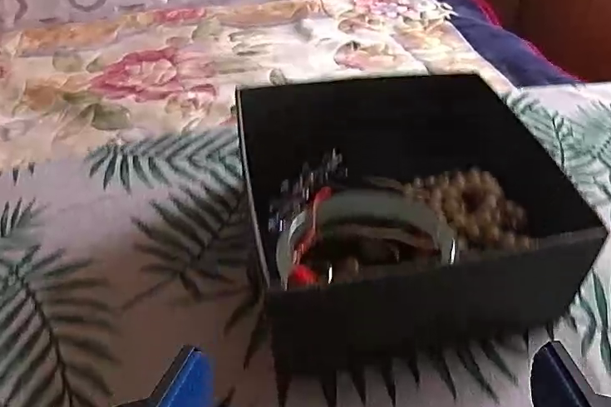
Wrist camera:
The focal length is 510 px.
**Check whether the black box measures more than 9 cm from side to side. Yes or no?**
yes

